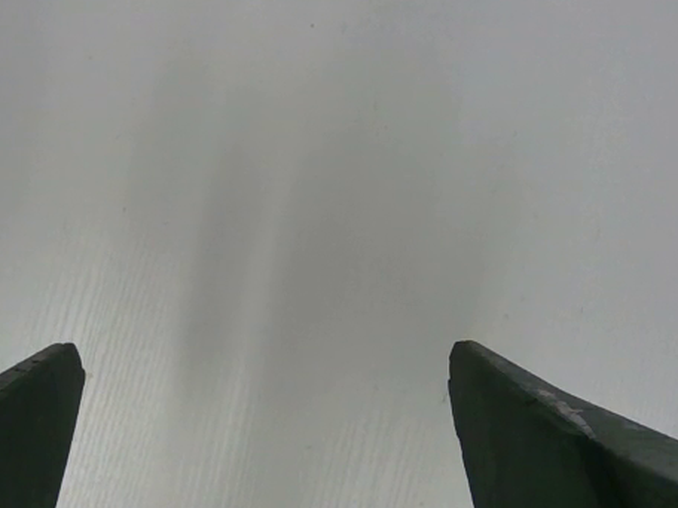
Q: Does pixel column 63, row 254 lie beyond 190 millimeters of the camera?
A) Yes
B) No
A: A
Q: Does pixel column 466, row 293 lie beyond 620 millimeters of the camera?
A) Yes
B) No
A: B
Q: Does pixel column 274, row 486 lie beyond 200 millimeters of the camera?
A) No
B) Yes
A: B
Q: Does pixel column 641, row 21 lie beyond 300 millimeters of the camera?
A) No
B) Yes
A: B
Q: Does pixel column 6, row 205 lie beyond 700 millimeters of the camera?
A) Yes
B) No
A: B
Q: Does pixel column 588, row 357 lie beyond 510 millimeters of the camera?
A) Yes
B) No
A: B
